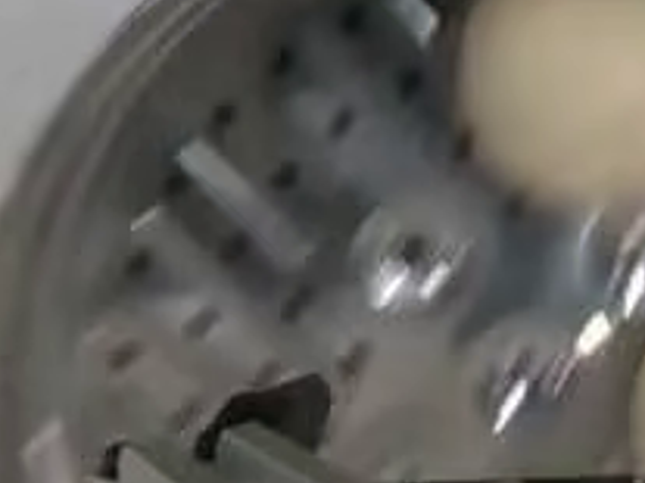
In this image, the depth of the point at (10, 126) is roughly 44.5 cm.
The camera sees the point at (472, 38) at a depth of 27.9 cm.
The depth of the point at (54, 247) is 27.8 cm.
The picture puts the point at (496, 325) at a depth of 31.5 cm.
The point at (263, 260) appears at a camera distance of 30.5 cm.
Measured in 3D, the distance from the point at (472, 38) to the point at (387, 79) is 3.0 cm.
